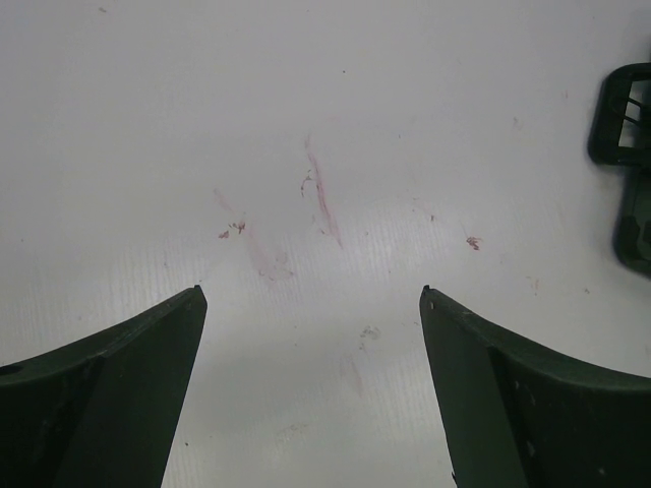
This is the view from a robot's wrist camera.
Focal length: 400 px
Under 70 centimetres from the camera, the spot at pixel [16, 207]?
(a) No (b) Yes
(b) Yes
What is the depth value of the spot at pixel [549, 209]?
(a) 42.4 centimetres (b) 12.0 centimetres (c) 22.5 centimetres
(a) 42.4 centimetres
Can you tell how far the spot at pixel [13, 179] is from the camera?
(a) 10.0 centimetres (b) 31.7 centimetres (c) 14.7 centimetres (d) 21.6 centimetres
(b) 31.7 centimetres
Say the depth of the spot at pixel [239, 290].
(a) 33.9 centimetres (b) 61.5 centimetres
(a) 33.9 centimetres
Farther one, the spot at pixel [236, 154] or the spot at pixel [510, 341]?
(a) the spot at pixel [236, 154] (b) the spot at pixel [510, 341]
(a) the spot at pixel [236, 154]
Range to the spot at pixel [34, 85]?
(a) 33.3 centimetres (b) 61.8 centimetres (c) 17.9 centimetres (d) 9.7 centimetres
(a) 33.3 centimetres
